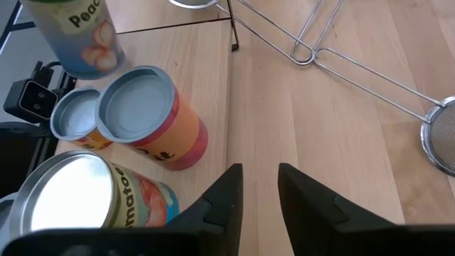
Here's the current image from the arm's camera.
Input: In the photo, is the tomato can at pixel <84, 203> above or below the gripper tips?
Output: below
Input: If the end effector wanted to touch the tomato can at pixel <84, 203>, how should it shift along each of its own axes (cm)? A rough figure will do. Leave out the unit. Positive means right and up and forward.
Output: (-10, -3, 2)
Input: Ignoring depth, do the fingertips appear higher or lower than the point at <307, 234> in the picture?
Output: higher
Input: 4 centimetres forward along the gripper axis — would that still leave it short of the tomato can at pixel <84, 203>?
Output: no
